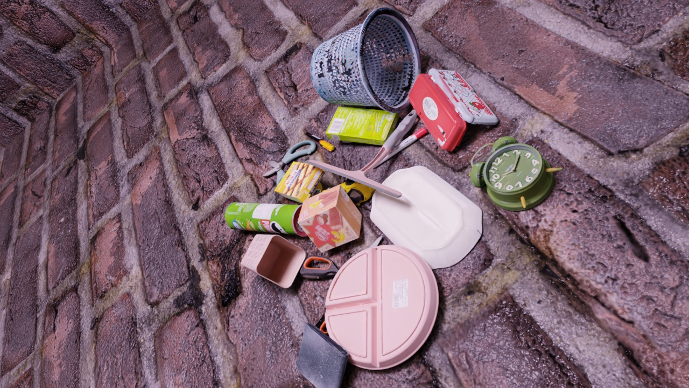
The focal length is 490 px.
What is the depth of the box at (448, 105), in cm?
105.0
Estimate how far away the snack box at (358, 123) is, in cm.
115.6
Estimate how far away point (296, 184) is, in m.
1.123
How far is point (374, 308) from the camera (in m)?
0.873
